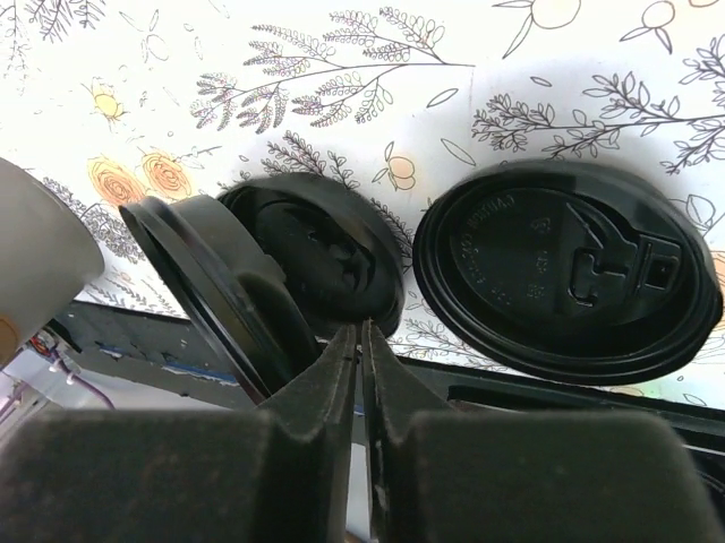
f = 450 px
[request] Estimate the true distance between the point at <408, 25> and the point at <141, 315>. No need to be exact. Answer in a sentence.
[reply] I'd say 31 centimetres.
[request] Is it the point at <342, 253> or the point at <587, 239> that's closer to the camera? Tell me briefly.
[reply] the point at <587, 239>
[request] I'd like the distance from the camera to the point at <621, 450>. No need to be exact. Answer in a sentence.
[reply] The point at <621, 450> sits about 3 centimetres away.
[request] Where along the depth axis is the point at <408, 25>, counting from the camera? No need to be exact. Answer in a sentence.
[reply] It's about 12 centimetres away.
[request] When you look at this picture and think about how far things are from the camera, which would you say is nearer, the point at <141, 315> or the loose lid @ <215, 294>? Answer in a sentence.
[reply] The loose lid @ <215, 294> is closer to the camera.
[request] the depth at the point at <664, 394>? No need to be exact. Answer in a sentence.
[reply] It's about 19 centimetres away.
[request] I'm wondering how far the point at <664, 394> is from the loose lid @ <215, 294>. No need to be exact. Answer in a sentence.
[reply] It's about 18 centimetres.
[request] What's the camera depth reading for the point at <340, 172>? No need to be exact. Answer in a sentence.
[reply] I'd estimate 17 centimetres.
